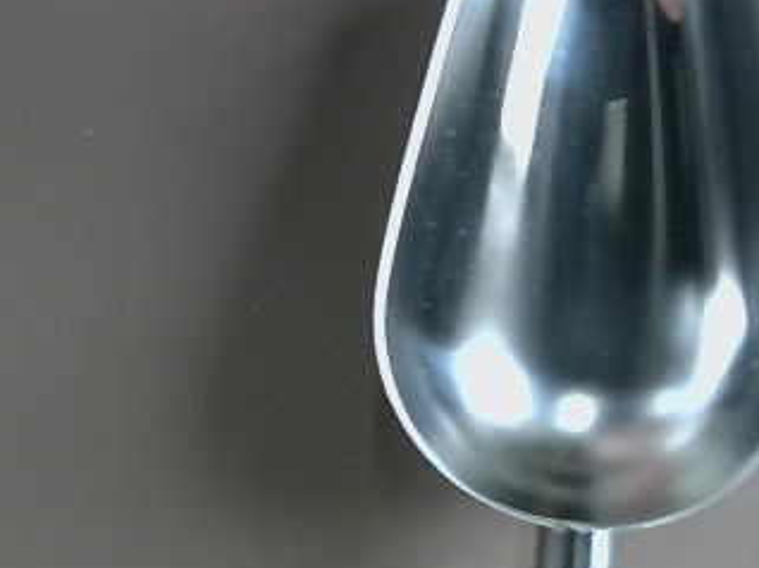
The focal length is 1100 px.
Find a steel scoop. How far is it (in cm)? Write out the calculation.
Pixel: (600, 251)
Endpoints: (385, 390), (757, 464)
Size in the image = √((757 − 385)² + (464 − 390)²) = 379 px
Physical size ≈ 8.5 cm
Distance = focal length × physical size / size in the image = 1100 × 8.5 / 379 = 24.7 cm
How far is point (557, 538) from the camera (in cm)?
25.3
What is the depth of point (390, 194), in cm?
28.4
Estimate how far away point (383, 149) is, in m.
0.28
